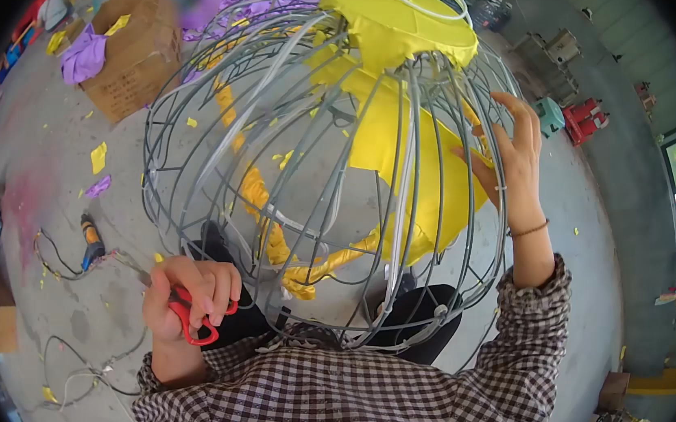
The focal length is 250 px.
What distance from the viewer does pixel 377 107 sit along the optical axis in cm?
30.1

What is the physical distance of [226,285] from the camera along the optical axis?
20.1cm

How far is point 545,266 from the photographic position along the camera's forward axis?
233mm

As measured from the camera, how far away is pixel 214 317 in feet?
0.62

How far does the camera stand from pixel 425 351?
475 millimetres

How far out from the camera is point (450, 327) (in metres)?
0.49
